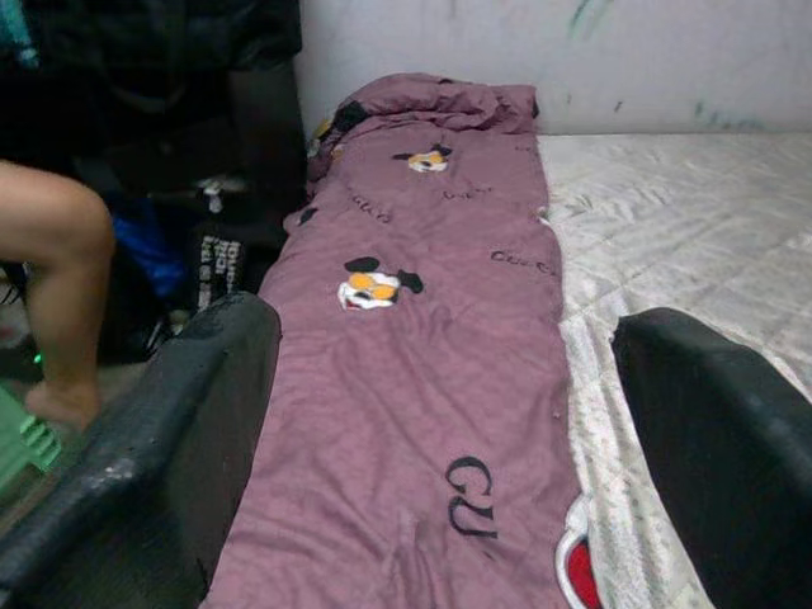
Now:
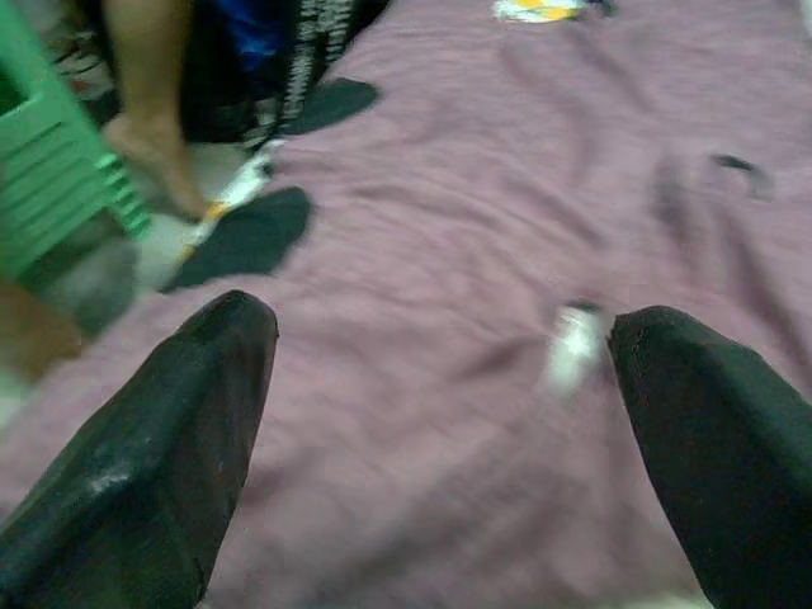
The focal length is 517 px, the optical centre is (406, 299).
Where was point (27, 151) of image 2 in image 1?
out of view
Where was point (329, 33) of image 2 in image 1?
[225, 274]
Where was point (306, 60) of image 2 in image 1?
[207, 294]
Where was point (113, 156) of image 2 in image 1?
[34, 416]
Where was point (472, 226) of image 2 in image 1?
[297, 559]
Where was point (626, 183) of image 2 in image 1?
[402, 495]
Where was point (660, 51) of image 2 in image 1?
[446, 338]
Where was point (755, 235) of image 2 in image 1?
[447, 571]
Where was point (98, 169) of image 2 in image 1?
[20, 433]
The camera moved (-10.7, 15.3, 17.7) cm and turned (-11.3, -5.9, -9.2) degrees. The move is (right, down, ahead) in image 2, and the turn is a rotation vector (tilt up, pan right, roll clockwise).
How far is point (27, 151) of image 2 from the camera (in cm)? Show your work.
Same point in image 1: out of view, so can't triangulate
Depth ≈ 77.5 cm
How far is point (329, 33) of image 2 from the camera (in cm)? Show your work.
Same point in image 1: (225, 274)
Lens distortion: small
Without the rotation = (225, 274) rotated by (11.3, 5.9, 9.2) degrees = (292, 147)
Disparity in y = 147 - 33 = 114 px
Pixels from centre = 147 - 299 = -152 px
Depth = (focal length · move down - pixels from centre · move ahead) / disparity = (517 · 15.3 - (-152) · 17.7) / 114 = (7910.1 - (-2690.4)) / 114 = 10600.5 / 114 = 93.0 cm
